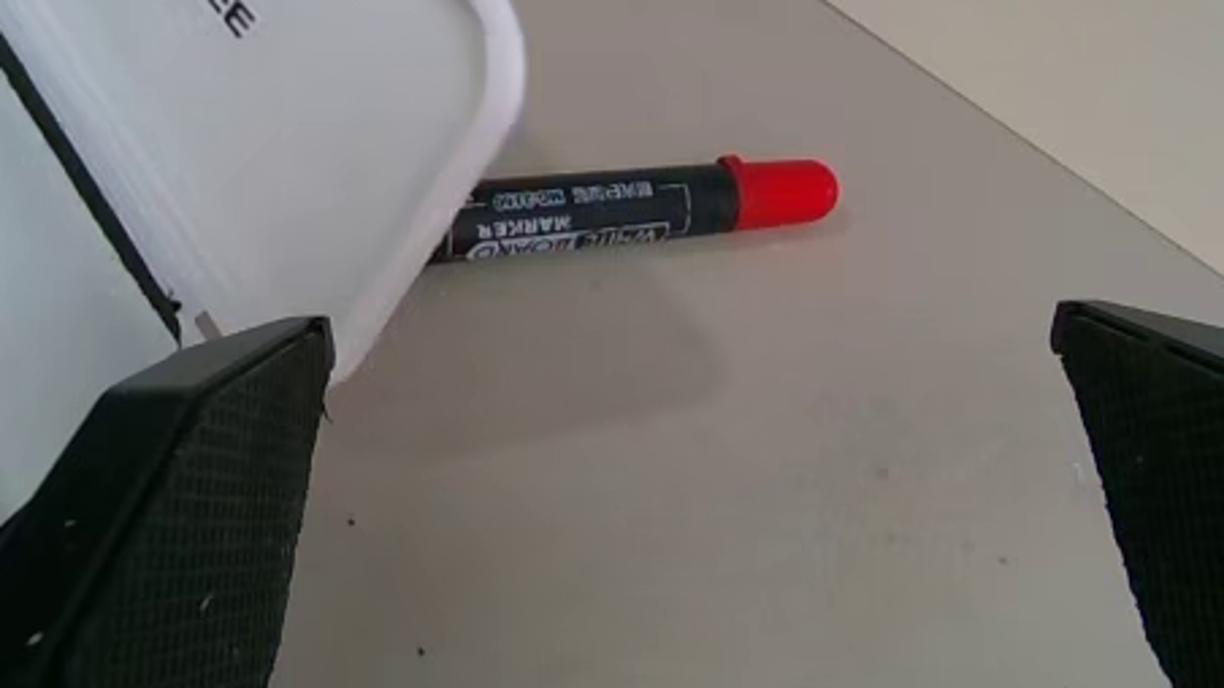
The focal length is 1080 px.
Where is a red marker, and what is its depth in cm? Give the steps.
Location: (635, 207)
Endpoints: (629, 172), (637, 243)
Size in the image = sqrt((637 - 629)**2 + (243 - 172)**2) = 71 px
Actual size ~ 1.6 cm
Distance from the camera = focal length * actual size / size in the image = 1080 * 1.6 / 71 = 24.3 cm
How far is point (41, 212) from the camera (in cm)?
23.1
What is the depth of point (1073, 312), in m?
0.10
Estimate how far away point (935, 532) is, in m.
0.23
